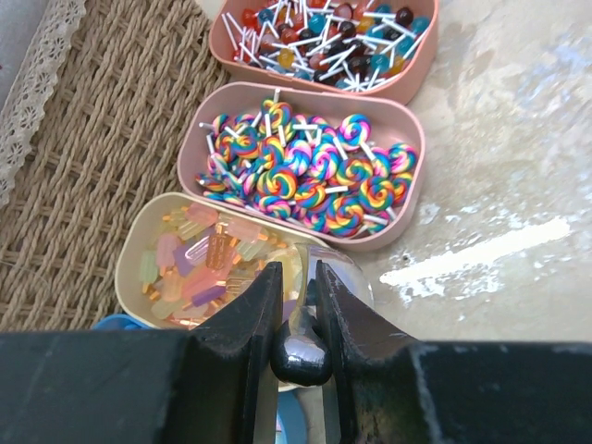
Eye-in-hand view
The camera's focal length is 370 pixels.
Is it more than 40 centimeters from the camera to point 61,138? (yes/no)
Answer:
No
Could you estimate how far point 542,55 is from the camera?
Answer:
Approximately 25.3 centimeters
point 71,108 further than 10 centimeters from cam
(yes/no)
Answer:
Yes
